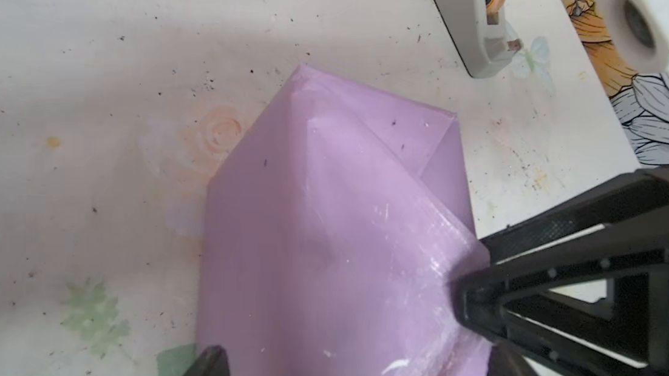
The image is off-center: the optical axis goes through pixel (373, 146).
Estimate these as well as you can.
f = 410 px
If the gripper's fingertips are the origin and the axes are the camera's (x right, y forward, z up), what are the grey tape dispenser's coordinates in inches?
Answer: [4.4, 12.6, 6.7]
